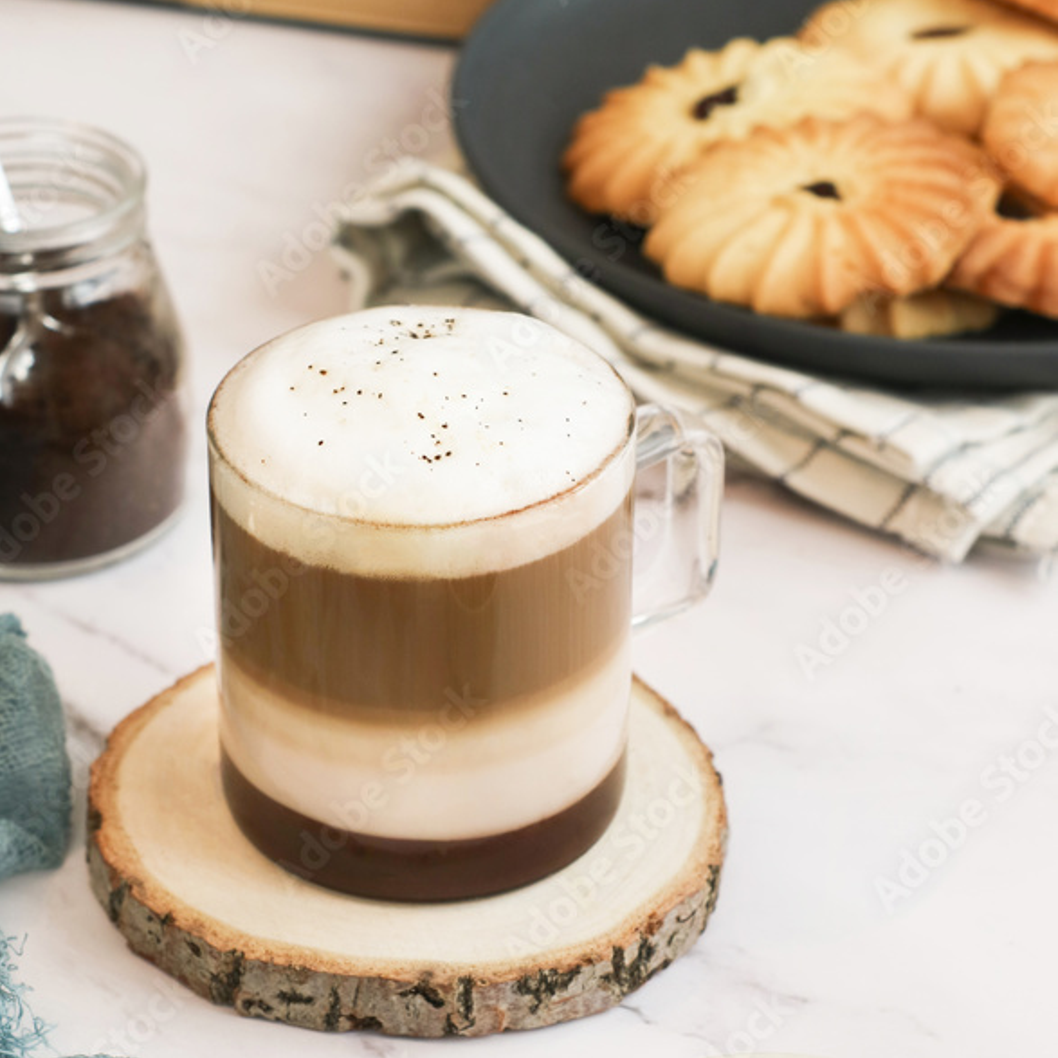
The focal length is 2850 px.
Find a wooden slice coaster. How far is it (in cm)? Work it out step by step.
Pixel: (397, 945)
Endpoints: (94, 875), (711, 907)
Apparent size = sqrt((711 - 94)**2 + (907 - 875)**2) = 618 px
Physical size ~ 11.9 cm
Distance from the camera = focal length * physical size / apparent size = 2850 * 11.9 / 618 = 54.9 cm
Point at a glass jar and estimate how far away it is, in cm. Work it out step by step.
Pixel: (31, 361)
Endpoints: (27, 119), (38, 577)
Apparent size = sqrt((38 - 27)**2 + (577 - 119)**2) = 458 px
Physical size ~ 10.3 cm
Distance from the camera = focal length * physical size / apparent size = 2850 * 10.3 / 458 = 64.1 cm
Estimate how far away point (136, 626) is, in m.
0.651
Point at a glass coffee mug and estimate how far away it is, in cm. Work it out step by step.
Pixel: (437, 593)
Endpoints: (399, 896), (469, 312)
Apparent size = sqrt((469 - 399)**2 + (896 - 312)**2) = 588 px
Physical size ~ 10.9 cm
Distance from the camera = focal length * physical size / apparent size = 2850 * 10.9 / 588 = 52.8 cm
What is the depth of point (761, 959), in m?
0.560
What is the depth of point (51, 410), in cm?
63.5
